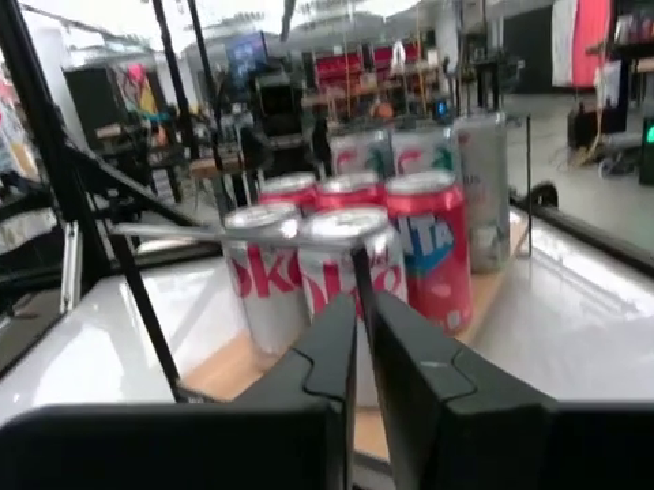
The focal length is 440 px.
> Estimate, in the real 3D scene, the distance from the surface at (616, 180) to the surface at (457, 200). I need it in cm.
about 422.9 cm
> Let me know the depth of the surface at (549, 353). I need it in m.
about 0.372 m
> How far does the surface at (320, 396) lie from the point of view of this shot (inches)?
about 2.4 in
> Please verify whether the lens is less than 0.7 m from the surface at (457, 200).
yes
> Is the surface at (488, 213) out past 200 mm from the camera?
yes
